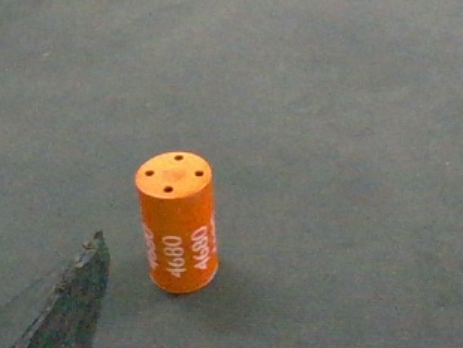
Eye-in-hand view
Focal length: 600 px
[request] Tell me how wide the small orange cylindrical cap seen at (179, 223) is. I need it in millimetres. Format: JSON
[reply] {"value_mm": 43}
[request] How far into the scene is the small orange cylindrical cap seen at (179, 223), counting from the camera (millimetres)? Format: JSON
[reply] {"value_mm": 352}
[request] What's the overall length of the small orange cylindrical cap seen at (179, 223) (millimetres)? Format: JSON
[reply] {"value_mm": 91}
